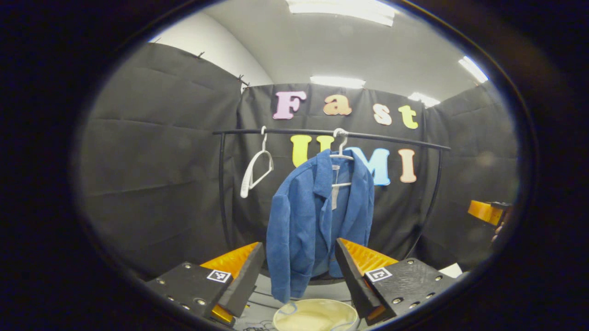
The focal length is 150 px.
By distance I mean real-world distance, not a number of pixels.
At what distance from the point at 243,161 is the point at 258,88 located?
791mm

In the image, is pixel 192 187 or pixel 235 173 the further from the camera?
pixel 235 173

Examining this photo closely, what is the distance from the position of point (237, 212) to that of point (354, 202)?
974 mm

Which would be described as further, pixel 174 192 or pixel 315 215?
pixel 174 192

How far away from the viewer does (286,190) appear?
367 millimetres

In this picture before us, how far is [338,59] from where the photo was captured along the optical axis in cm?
172.6

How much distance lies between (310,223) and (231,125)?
112.6 centimetres

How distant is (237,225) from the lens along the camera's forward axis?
43.84 inches

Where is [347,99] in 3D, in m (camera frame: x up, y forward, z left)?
(0.679, 1.103, -0.456)

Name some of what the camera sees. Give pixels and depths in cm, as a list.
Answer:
- bare clothes rail [285, 131]: 47.7 cm

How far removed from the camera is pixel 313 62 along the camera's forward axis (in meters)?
1.951

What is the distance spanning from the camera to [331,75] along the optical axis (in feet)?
7.551

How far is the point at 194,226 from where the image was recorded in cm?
72.3

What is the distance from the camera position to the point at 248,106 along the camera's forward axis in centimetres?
117.1

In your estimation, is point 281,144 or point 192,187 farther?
point 281,144

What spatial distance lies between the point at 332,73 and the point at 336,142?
223.1 cm

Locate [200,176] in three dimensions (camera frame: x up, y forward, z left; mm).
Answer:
(-70, 837, 631)

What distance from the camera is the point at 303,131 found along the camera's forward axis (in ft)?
1.537
